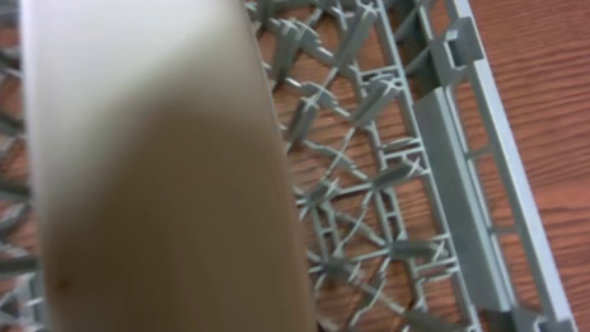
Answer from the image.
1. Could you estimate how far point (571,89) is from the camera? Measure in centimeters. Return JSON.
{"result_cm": 37.9}
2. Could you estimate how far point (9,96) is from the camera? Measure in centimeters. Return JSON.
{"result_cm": 30.9}
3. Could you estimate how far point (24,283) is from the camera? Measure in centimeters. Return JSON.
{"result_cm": 28.3}
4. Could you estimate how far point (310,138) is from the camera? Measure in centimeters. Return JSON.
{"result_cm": 32.9}
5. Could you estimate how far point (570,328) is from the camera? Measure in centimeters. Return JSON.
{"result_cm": 23.6}
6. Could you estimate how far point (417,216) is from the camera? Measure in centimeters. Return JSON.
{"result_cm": 33.2}
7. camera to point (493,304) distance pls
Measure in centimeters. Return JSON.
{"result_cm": 28.2}
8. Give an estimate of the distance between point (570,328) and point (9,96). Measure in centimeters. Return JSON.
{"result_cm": 41.1}
